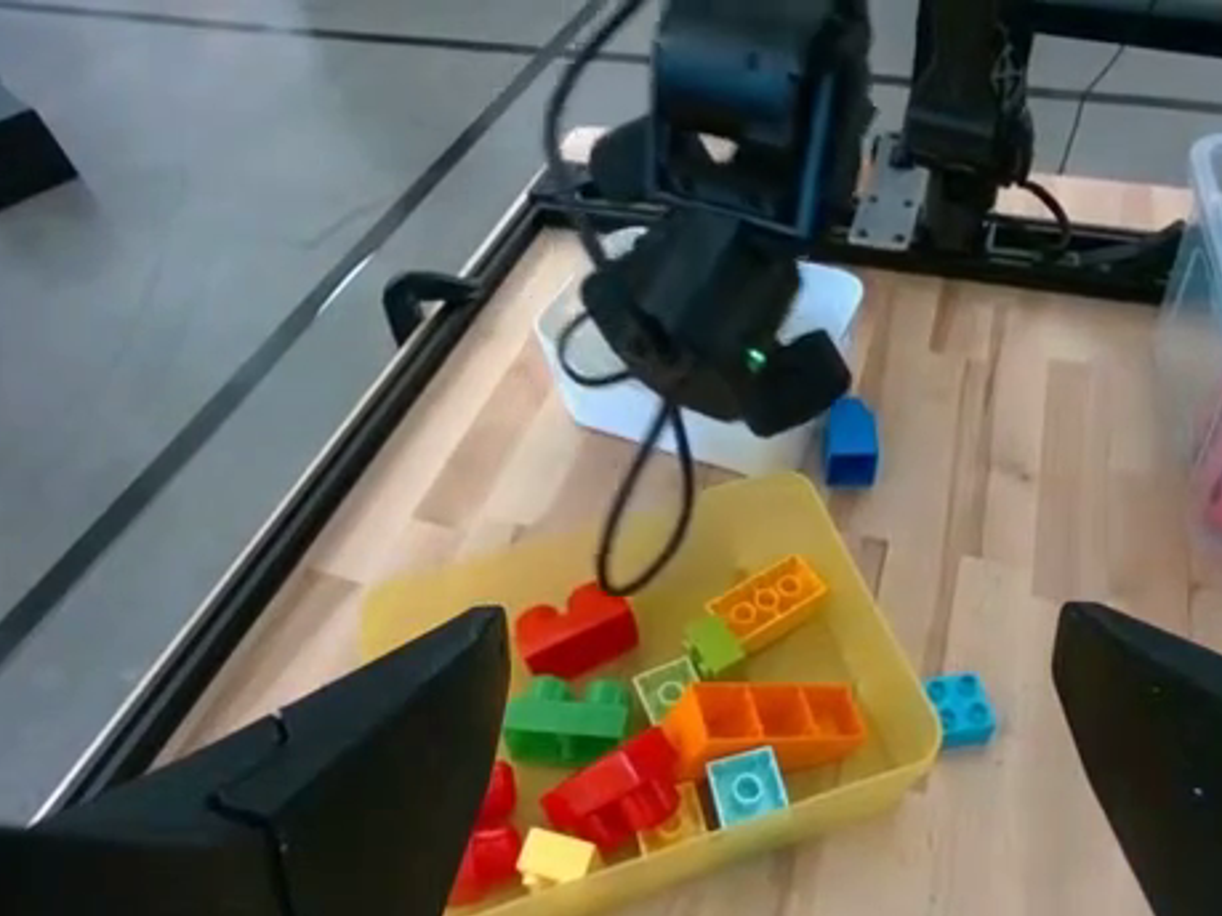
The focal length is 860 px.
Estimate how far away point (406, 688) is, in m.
0.08
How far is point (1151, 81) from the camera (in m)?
2.85
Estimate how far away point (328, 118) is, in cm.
292.4
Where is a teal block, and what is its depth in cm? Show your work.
Location: (746, 784)
Opposite edges: (714, 795), (780, 776)
Size in the image = sqrt((780 - 714)^2 + (795 - 776)^2) = 69 px
True size ≈ 3.2 cm
Depth = focal length * true size / size in the image = 860 * 3.2 / 69 = 39.9 cm
